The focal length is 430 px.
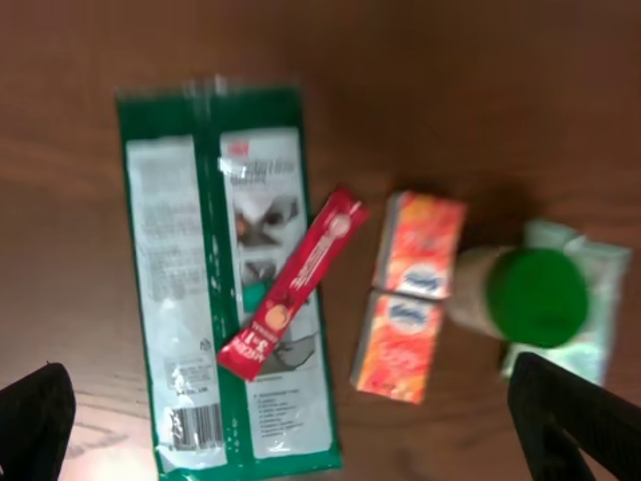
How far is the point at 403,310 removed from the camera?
33.0 centimetres

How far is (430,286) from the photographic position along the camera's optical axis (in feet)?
1.096

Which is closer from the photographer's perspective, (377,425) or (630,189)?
(377,425)

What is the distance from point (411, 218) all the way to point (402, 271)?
1.59 inches

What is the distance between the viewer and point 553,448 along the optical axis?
0.087 metres

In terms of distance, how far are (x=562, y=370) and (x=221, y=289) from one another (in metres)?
0.259

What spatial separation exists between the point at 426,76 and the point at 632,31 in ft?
0.657

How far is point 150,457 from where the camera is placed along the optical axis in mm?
316

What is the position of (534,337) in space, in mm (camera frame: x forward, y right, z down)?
(290, 137, 62)

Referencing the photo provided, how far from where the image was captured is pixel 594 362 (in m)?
0.371

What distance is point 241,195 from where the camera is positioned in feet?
1.052

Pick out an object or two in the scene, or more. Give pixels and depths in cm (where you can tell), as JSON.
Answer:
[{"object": "pale green wrapped pack", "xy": [586, 261]}, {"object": "thin red stick sachet", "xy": [293, 283], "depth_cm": 31.9}, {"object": "round green lid", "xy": [533, 297], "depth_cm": 28.9}, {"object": "small orange carton", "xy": [398, 349], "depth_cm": 32.6}, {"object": "flat green plastic packet", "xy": [208, 213], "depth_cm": 31.5}]

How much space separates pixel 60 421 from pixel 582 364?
393 millimetres

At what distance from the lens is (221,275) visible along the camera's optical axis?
31.5 cm

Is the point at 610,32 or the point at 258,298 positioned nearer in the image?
the point at 258,298

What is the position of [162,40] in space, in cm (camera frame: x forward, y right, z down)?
(32.6, -12.4, -15.6)

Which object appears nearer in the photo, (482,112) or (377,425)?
(377,425)

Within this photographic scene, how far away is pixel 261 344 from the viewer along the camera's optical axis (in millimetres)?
313
